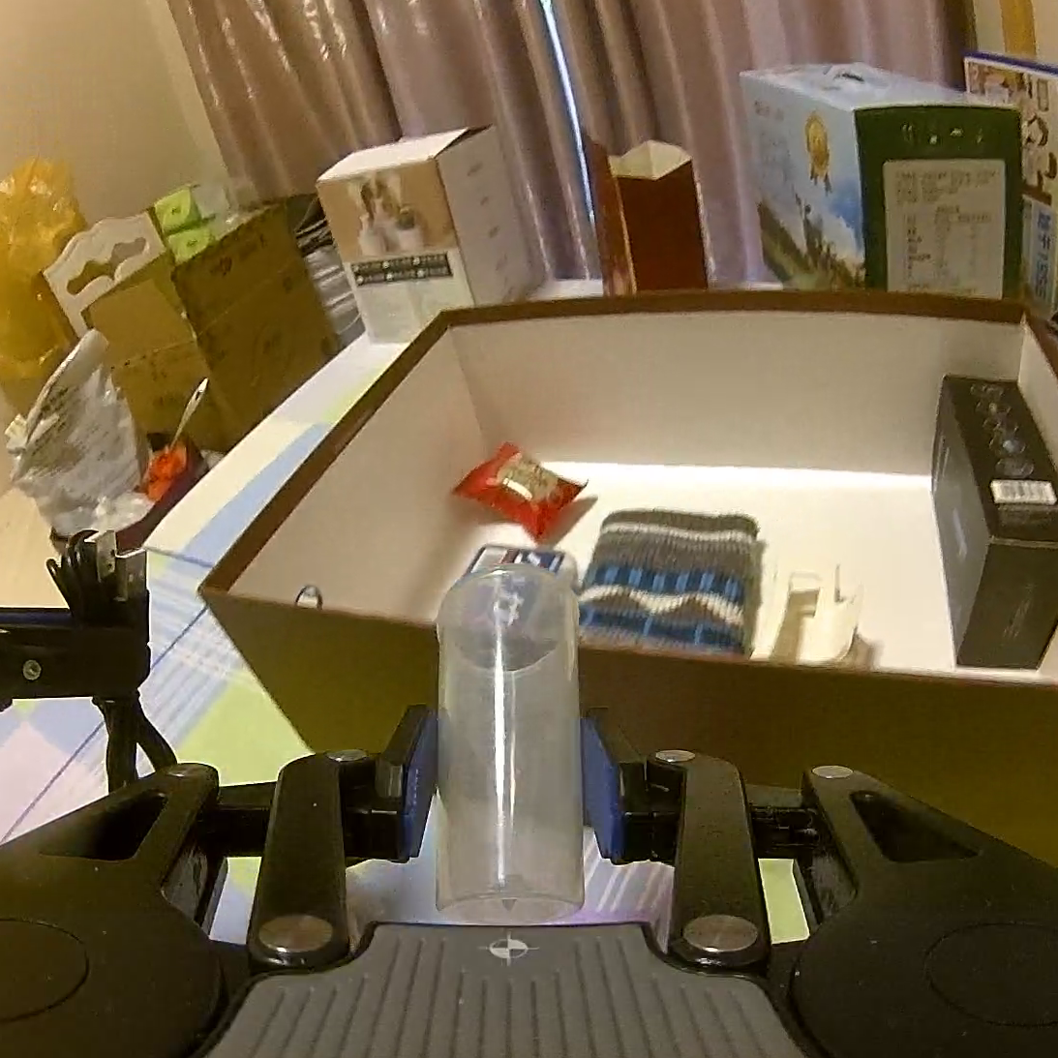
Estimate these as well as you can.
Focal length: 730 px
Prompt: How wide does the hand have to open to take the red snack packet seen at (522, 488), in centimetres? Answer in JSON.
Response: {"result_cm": 4.0}

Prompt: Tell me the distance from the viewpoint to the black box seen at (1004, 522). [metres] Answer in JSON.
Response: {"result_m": 0.236}

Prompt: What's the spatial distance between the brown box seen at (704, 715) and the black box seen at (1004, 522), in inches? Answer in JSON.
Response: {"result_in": 6.1}

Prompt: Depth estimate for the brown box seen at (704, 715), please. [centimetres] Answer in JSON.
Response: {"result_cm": 20.0}

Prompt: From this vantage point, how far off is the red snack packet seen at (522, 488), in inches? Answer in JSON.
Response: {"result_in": 16.4}

